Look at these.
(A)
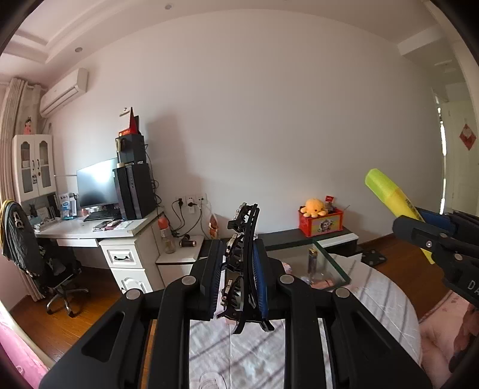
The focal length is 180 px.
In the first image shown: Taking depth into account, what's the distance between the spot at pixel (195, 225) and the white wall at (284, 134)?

102 cm.

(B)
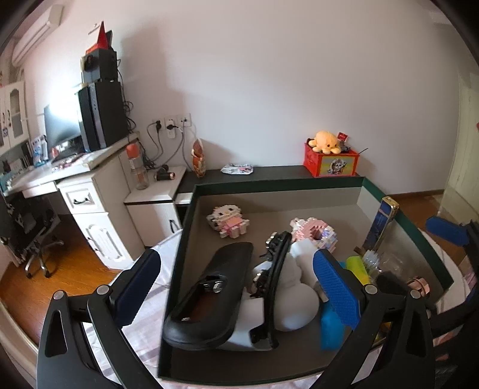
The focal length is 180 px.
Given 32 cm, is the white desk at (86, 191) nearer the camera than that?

No.

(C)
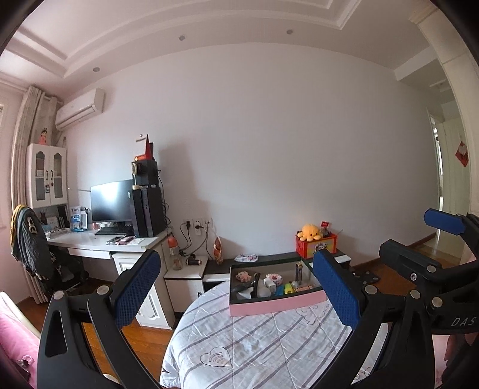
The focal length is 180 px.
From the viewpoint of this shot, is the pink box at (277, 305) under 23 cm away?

No.

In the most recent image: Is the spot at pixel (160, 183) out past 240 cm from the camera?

No.

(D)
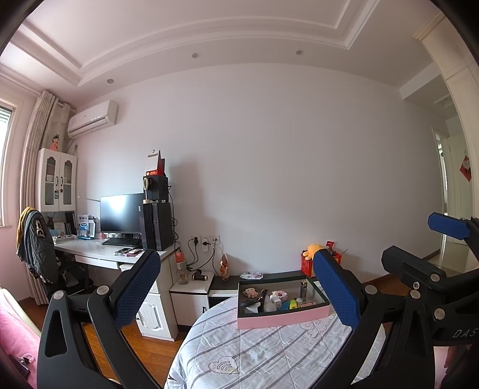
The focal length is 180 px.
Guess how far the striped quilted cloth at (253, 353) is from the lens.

33 cm.

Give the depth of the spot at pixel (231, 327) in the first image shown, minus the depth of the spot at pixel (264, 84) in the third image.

-122 cm.

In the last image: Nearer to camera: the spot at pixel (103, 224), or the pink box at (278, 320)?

The pink box at (278, 320).

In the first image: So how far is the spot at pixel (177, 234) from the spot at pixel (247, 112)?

114 cm.

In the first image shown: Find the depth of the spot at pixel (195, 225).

147 cm.

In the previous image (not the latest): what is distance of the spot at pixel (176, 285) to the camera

122 cm.

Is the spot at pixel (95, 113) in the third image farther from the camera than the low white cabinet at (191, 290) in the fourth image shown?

Yes.

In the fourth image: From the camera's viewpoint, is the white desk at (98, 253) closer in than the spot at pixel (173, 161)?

Yes.

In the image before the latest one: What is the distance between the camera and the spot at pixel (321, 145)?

156 cm.

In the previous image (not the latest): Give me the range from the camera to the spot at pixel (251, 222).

159 cm.

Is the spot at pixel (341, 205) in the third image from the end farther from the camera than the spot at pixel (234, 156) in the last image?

No.

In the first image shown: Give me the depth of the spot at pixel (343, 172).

143 cm.

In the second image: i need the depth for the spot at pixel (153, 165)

115 cm.

